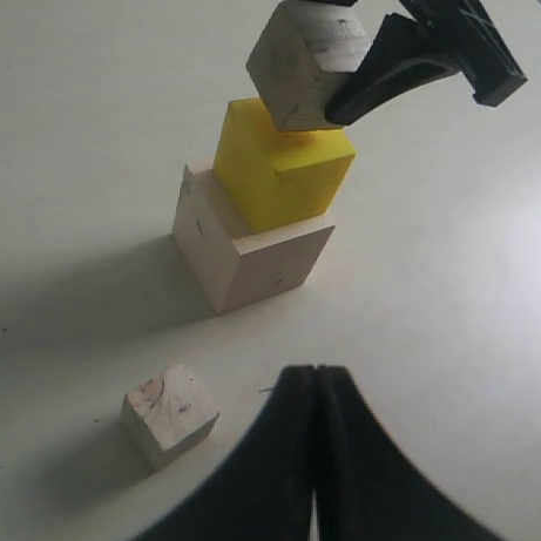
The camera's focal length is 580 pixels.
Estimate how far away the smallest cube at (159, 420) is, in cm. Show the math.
True size ≈ 5.1 cm
Edge pixels: (133, 438), (205, 389)
Apparent size = sqrt((205 - 133)^2 + (438 - 389)^2) = 87 px
Depth = focal length * true size / apparent size = 580 * 5.1 / 87 = 34.0 cm
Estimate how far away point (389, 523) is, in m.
0.07
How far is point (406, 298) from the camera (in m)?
0.48
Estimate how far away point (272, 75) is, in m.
0.31
